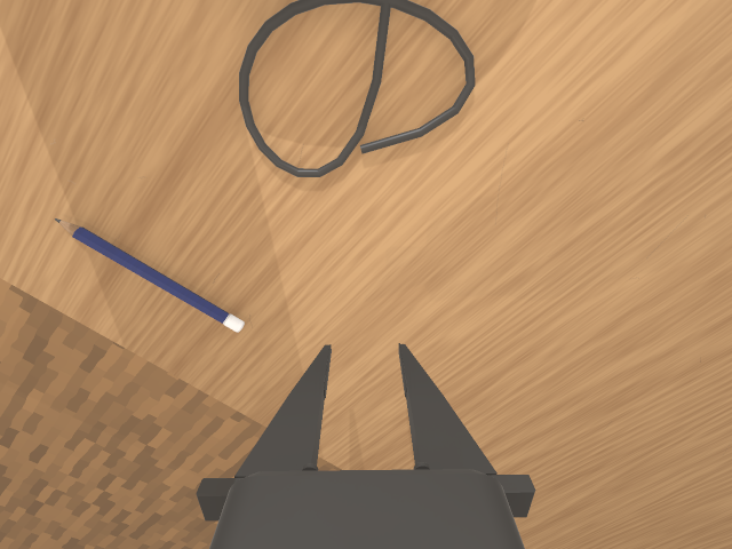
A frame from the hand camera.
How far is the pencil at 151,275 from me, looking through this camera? 0.20 m
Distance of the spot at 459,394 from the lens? 0.25 m
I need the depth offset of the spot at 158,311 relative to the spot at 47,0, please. 0.07 m
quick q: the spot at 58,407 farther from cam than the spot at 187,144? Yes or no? Yes
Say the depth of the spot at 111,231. 0.20 m
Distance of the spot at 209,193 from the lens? 0.19 m
